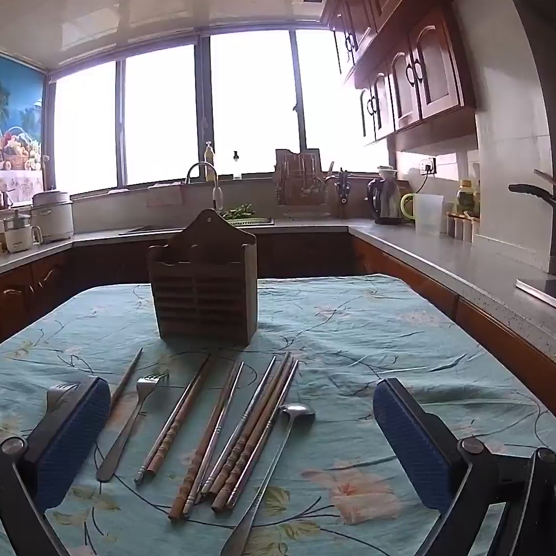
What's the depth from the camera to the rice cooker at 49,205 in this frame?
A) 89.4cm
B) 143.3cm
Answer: B
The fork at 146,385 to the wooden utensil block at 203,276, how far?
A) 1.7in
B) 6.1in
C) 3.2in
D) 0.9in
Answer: B
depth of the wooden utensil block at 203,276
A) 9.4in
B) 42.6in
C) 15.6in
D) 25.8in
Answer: C
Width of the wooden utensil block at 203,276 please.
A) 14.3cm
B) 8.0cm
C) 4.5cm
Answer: A
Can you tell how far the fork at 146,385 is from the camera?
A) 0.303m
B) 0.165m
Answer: A
